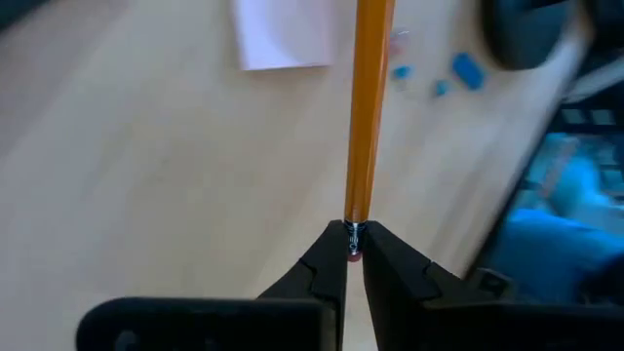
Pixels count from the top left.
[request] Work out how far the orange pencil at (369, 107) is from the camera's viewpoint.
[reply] About 79 mm from the camera.
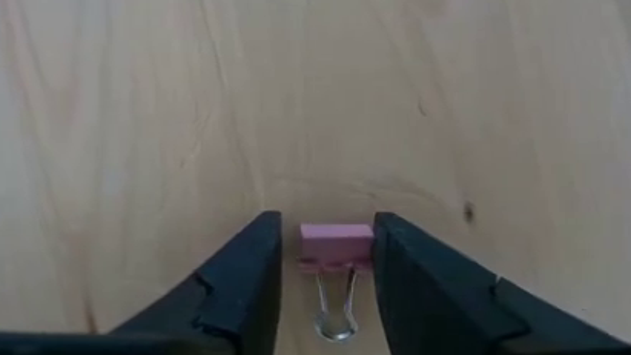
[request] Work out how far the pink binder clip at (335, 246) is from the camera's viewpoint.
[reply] About 104 mm from the camera.
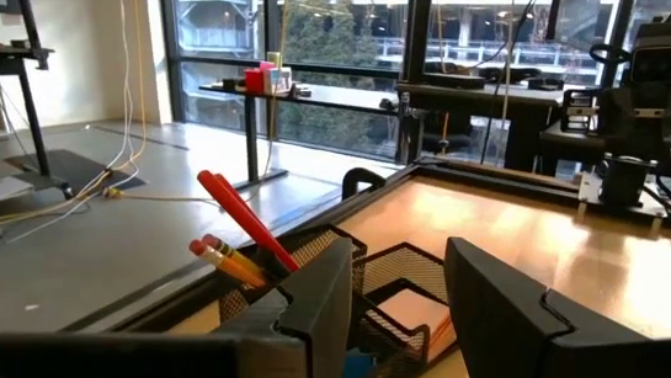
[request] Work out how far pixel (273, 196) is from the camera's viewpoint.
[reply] About 2977 mm from the camera.
